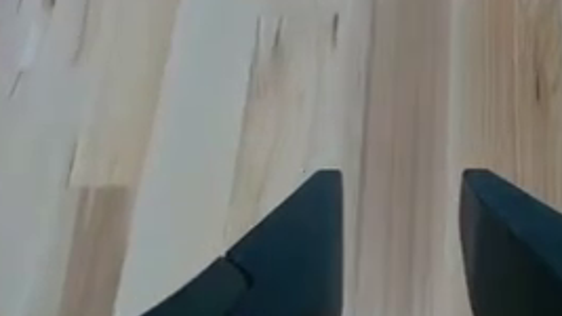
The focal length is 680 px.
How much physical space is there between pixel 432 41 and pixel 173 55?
0.12 m

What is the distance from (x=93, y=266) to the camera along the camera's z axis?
0.30 m

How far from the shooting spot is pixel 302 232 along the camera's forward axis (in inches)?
3.25

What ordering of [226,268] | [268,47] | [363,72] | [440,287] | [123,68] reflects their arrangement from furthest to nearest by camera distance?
1. [123,68]
2. [268,47]
3. [363,72]
4. [440,287]
5. [226,268]

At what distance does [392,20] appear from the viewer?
285 mm

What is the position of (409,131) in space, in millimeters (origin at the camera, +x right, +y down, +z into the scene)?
(51, -10, 265)

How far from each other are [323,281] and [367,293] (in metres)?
0.18

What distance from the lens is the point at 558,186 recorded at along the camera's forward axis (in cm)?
23.6

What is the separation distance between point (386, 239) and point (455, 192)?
0.03 m

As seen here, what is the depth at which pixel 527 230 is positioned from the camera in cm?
8.1

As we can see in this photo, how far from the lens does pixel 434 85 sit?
0.27 metres

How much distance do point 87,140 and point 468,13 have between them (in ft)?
0.60

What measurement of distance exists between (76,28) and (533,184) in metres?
0.24

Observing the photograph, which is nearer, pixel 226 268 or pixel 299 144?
pixel 226 268

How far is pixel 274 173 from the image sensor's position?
0.28m

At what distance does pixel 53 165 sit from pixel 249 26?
11.1 cm

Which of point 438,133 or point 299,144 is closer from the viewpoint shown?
point 438,133

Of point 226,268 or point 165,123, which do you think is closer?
point 226,268

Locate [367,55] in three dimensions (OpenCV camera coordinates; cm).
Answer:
(3.7, -4.3, 28.3)

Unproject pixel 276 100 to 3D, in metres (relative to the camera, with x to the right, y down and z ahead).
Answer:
(-0.001, -0.025, 0.293)

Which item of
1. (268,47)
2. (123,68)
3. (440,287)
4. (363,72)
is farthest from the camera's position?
(123,68)

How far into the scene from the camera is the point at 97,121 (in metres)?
0.33

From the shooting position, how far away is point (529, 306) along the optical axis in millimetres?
77
